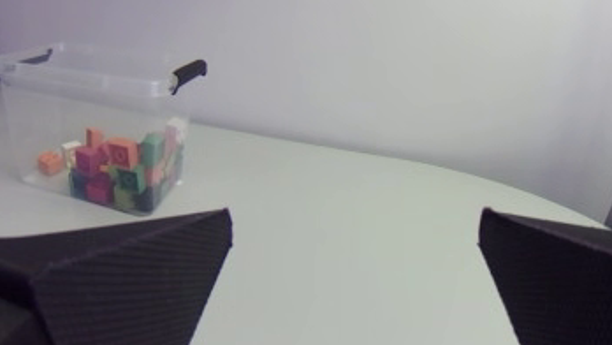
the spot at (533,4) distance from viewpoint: 65.5 centimeters
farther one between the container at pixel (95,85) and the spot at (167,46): the spot at (167,46)
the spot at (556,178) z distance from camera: 79.3 centimeters
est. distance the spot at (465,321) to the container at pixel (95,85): 46.3 centimeters
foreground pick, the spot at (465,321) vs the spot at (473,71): the spot at (465,321)
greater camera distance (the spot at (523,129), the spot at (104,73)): the spot at (523,129)
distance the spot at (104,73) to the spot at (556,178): 93.8 centimeters
